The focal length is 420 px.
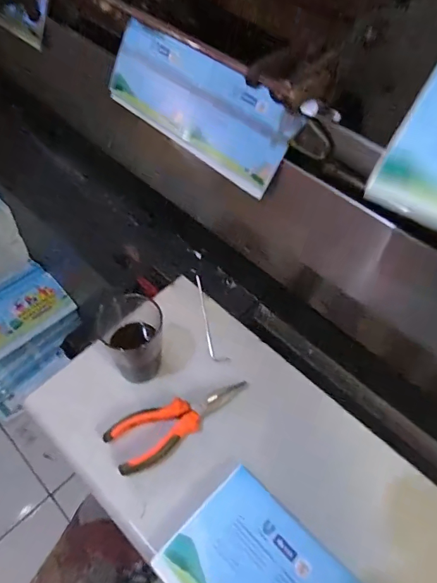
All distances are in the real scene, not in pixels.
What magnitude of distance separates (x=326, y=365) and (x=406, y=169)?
389mm

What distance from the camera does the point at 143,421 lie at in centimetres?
44.5

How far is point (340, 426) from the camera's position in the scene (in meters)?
0.450

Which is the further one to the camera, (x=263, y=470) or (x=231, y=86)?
(x=231, y=86)

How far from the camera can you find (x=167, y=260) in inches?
29.86

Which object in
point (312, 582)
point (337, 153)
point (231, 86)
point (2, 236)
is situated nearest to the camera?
point (312, 582)

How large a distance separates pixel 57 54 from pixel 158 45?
0.804 feet

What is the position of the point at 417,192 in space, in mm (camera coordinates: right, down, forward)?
(153, -76, 325)

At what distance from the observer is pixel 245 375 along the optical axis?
0.486 meters

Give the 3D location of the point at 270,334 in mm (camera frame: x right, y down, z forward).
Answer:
(87, 72, 709)

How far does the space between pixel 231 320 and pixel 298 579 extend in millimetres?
274

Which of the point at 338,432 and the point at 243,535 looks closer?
the point at 243,535

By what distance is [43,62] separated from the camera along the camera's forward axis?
2.446ft

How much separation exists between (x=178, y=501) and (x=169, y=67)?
54.4 cm

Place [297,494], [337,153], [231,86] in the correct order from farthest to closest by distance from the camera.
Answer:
[231,86]
[337,153]
[297,494]

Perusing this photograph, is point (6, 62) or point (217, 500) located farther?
point (6, 62)

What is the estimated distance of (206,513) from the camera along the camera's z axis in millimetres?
397

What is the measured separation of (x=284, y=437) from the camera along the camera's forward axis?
45.1 cm

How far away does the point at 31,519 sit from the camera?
97.5 cm

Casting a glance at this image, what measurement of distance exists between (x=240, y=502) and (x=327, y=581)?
9.7 cm

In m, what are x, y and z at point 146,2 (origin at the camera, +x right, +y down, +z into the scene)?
(-0.091, -0.365, 0.533)

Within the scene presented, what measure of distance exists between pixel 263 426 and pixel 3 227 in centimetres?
89.7

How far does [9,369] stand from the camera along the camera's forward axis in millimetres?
1071
